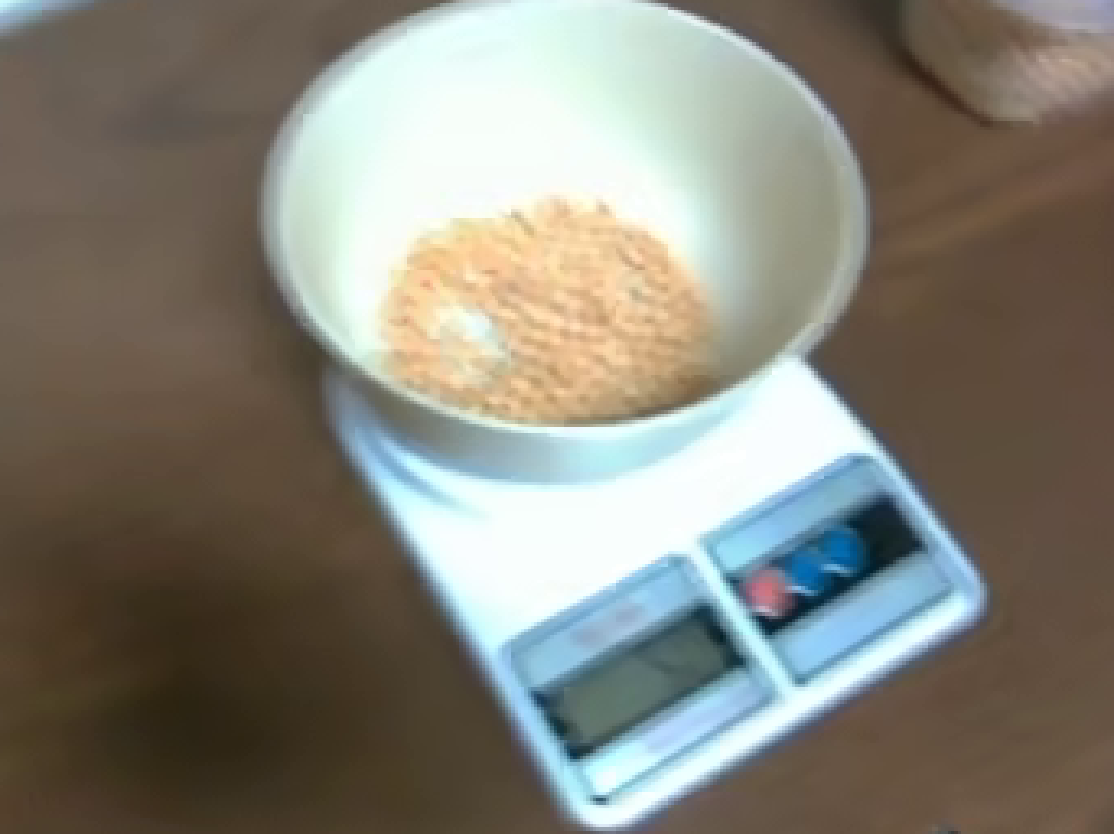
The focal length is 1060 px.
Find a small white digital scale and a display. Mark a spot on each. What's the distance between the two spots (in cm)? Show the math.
Small white digital scale: at (701, 594), depth: about 33.3 cm
Display: at (672, 662), depth: about 32.4 cm
Gap in the image plane: about 2.3 cm
Depth gap = 33.3 - 32.4 = 0.9 cm
Distance = sqrt(gap in the image plane^2 + depth gap^2) = sqrt(2.3^2 + 0.9^2) = 2.5 cm
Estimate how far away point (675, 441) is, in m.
0.282
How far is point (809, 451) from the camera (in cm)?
35.2
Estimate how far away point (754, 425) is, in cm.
35.6
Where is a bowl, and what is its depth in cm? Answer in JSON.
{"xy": [526, 99], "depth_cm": 35.9}
